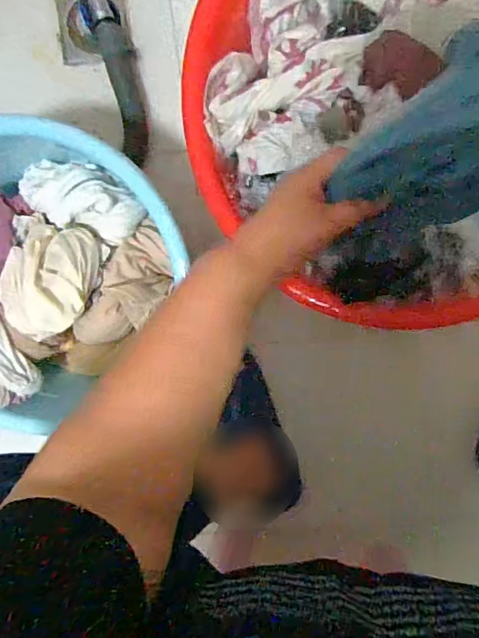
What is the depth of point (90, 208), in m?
0.580
